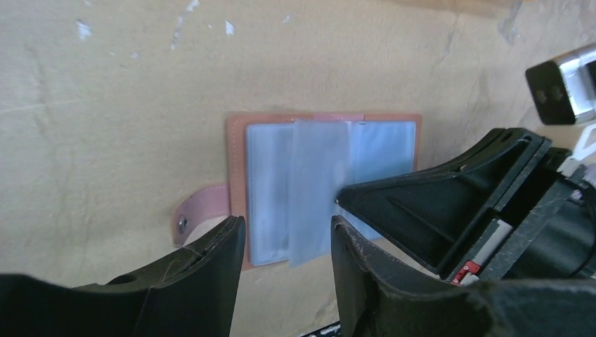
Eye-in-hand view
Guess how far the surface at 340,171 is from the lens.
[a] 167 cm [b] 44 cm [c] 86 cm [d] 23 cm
d

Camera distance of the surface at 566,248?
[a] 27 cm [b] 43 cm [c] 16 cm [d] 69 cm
c

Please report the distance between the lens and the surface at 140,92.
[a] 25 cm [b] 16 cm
b

